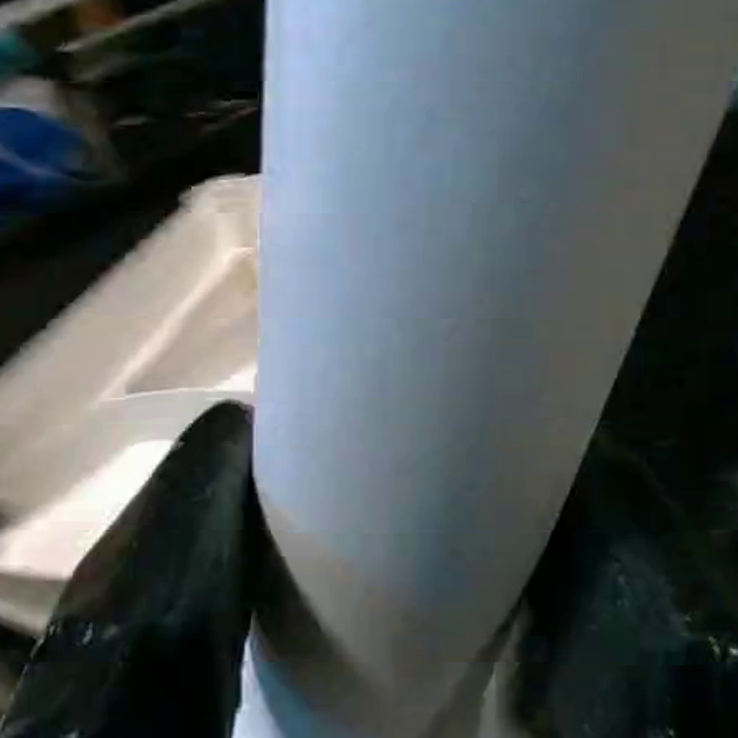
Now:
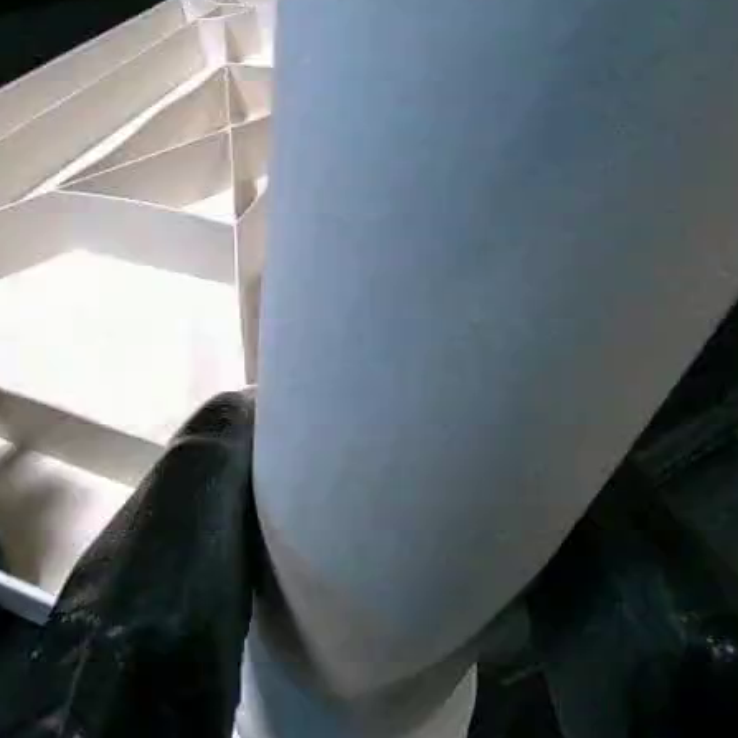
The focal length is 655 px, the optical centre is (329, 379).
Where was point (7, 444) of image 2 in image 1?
hidden
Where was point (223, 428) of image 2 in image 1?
on the gripper
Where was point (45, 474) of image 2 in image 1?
hidden
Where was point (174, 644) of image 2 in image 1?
on the gripper
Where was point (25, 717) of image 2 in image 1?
on the gripper
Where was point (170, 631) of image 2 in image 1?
on the gripper
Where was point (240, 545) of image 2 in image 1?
on the gripper
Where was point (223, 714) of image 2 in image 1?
on the gripper
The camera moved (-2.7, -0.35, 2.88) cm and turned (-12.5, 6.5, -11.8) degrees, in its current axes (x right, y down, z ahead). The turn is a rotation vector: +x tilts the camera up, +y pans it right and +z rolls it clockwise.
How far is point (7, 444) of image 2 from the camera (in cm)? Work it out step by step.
Match in image 1: hidden, so can't triangulate
Depth by eye ≈ 28.0 cm
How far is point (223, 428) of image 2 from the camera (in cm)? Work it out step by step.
Match in image 1: it moves with the camera, so can't triangulate
Depth by eye ≈ 8.1 cm
